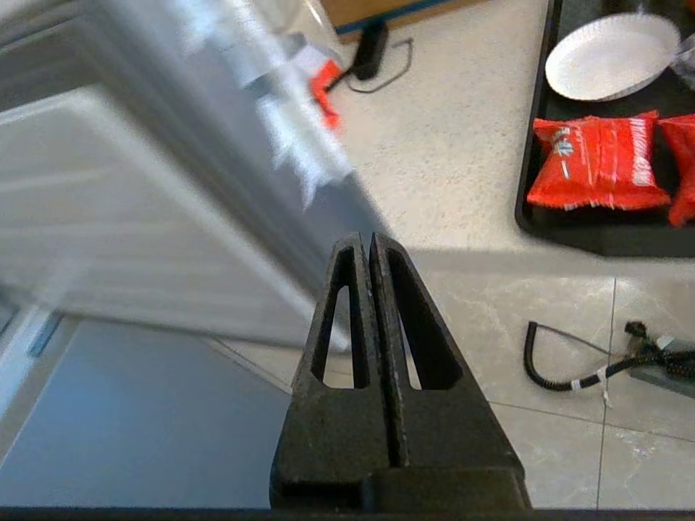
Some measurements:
**Question:** Depth to the spot at 276,235, please. Give it in centimeters. Roughly is fine. Digits only.
**Answer:** 34

**Question:** Do you think the spot at 315,251 or the spot at 177,161 is closer to the camera?
**Answer:** spot at 177,161

**Question:** Quick one: the spot at 207,360 or the spot at 151,166, which is farther out from the camera?
**Answer:** spot at 207,360

**Question:** Distance of the spot at 137,497 from the lens? Give it in centimeters. Roughly is fine. Digits only.
**Answer:** 82

**Question:** Work out how far the spot at 150,144 is from the camera's viewpoint. Give it in centimeters. Roughly is fine. Digits only.
**Answer:** 26

